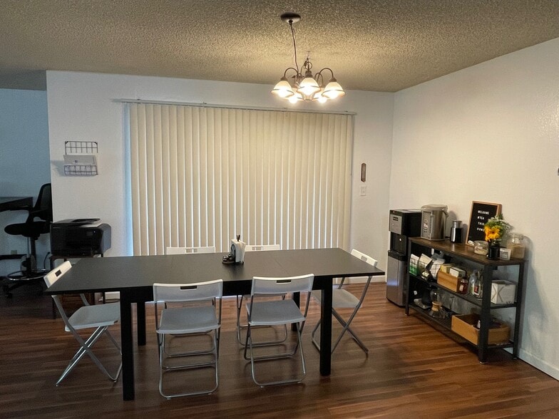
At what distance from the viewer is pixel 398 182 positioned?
5.02 m

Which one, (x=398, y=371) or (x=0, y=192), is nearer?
(x=398, y=371)

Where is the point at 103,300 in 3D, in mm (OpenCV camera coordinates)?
(-1934, 996, 4055)

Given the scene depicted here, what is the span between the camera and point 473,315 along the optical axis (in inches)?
137

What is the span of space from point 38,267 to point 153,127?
2725 millimetres

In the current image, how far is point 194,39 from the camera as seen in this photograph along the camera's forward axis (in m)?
3.02

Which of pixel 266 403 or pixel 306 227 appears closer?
pixel 266 403

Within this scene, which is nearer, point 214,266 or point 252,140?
point 214,266

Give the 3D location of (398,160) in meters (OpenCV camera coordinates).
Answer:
(1.62, -0.66, 5.01)

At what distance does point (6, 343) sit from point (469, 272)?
4.25m

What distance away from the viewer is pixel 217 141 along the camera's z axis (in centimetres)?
459

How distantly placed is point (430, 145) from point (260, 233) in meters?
2.35

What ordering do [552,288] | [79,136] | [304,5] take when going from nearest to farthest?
[304,5] < [552,288] < [79,136]

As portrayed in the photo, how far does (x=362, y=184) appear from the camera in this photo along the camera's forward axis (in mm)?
5145

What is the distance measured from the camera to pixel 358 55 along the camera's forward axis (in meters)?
3.43

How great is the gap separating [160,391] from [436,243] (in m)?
2.84

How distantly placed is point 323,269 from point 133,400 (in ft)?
5.28

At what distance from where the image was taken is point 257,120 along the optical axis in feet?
15.4

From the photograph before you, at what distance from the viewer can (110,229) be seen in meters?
4.23

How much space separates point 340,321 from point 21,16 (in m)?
3.35

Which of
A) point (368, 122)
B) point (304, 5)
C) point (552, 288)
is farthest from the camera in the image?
point (368, 122)

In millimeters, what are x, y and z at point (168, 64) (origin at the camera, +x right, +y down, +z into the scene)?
(-1134, -1484, 3785)

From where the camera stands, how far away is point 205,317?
9.05 feet
